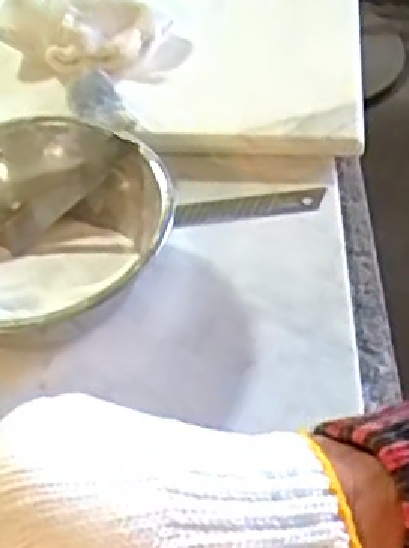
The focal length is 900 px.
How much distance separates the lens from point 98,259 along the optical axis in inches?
18.93

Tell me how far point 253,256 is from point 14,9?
0.244 meters

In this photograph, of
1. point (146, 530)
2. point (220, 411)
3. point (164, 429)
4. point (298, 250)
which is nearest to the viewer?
point (146, 530)

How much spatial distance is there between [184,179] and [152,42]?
10.6cm

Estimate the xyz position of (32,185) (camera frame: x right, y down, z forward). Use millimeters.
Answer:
(-96, -49, 499)

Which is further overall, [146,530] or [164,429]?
[164,429]

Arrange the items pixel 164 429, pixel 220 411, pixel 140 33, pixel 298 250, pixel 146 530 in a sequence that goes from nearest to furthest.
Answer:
pixel 146 530
pixel 164 429
pixel 220 411
pixel 298 250
pixel 140 33

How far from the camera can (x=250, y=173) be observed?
53.9cm

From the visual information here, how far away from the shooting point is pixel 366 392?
0.437 metres

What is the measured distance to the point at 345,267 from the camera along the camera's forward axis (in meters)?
0.487

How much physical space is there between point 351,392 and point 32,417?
223 millimetres

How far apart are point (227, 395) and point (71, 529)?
22.8 cm

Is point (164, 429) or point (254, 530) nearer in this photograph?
point (254, 530)

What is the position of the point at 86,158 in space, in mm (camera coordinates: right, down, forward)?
(-65, -63, 493)

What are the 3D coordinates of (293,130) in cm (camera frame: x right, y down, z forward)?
(5.3, -8.6, 53.8)

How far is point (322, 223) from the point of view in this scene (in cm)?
50.6

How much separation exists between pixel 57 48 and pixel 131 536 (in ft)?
1.380

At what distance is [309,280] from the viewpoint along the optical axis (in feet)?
1.572

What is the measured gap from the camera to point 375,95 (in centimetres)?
201.6

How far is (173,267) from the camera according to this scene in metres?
0.488

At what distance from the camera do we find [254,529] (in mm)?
219

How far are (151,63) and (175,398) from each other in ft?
0.809

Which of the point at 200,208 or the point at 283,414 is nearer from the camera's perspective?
the point at 283,414
